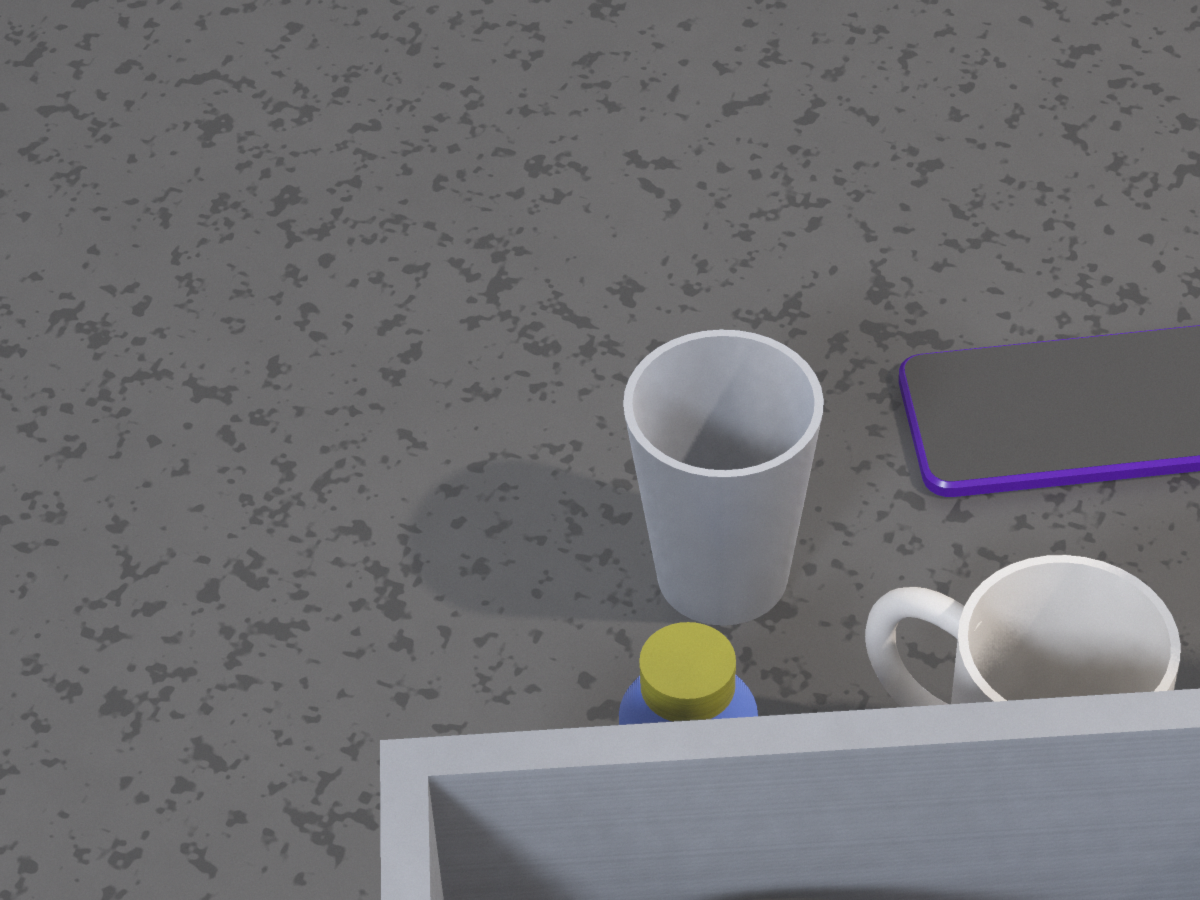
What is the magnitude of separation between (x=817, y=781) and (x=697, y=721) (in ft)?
0.131

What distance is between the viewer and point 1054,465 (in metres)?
1.064

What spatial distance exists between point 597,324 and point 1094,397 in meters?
0.194

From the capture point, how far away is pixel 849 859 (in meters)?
0.889

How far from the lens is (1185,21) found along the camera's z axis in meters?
1.240

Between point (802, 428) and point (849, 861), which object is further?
point (802, 428)

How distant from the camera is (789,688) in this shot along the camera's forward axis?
1.010 metres

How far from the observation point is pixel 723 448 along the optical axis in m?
1.032

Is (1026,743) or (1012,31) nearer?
(1026,743)

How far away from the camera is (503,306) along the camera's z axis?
1.138 m

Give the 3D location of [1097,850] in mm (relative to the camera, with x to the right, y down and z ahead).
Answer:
(154, 124, 893)

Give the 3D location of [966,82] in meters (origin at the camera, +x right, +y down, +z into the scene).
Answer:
(0.154, -0.155, 1.218)

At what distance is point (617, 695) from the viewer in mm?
1011

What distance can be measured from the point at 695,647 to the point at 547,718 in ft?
0.378

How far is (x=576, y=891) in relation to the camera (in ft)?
2.933

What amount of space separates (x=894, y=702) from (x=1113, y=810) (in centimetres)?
14.0

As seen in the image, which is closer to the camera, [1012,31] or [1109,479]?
[1109,479]
